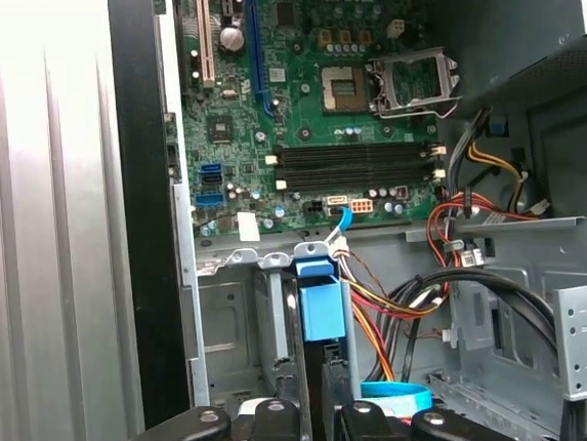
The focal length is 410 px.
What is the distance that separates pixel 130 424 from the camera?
0.321m

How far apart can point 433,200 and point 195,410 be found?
31.7 cm

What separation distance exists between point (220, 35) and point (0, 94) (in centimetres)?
18.3

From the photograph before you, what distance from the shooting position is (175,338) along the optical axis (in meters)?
0.167

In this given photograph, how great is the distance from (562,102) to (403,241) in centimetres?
19.0

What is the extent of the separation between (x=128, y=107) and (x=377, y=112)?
24.8cm

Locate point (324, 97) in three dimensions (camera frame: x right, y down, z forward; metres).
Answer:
(0.026, -0.106, 0.356)

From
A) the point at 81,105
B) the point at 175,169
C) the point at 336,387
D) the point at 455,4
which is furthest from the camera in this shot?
the point at 455,4

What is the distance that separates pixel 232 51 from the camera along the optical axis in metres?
0.341

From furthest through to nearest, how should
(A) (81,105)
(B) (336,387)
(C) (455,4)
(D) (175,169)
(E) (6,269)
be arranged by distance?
(C) (455,4) > (A) (81,105) > (E) (6,269) > (D) (175,169) > (B) (336,387)

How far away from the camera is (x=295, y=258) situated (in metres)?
0.199

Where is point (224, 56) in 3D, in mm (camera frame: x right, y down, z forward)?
(-58, -137, 340)

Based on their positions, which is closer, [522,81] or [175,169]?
[175,169]

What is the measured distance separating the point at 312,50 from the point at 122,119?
0.768ft

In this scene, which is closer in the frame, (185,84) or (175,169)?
(175,169)

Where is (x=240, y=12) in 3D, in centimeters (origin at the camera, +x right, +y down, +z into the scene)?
(-4.5, -17.5, 34.3)

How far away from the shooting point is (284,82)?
35.0cm

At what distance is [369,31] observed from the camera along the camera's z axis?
0.369m

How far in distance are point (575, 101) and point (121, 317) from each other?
43.1 cm

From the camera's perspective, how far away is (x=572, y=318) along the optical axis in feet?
0.738

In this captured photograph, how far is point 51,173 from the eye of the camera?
321mm

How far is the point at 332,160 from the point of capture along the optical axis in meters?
0.348
